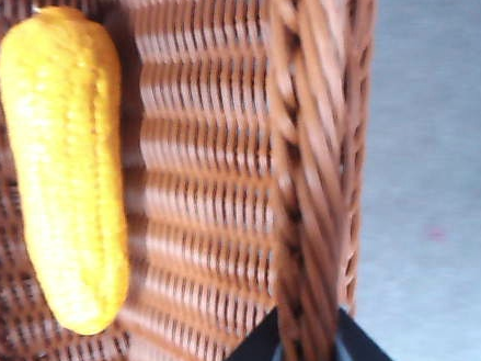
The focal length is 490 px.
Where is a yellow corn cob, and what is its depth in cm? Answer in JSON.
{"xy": [57, 61], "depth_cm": 19.4}
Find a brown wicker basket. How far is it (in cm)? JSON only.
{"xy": [244, 54], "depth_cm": 17.5}
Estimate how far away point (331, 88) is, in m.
0.101
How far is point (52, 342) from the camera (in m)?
0.238
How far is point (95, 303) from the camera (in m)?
0.215
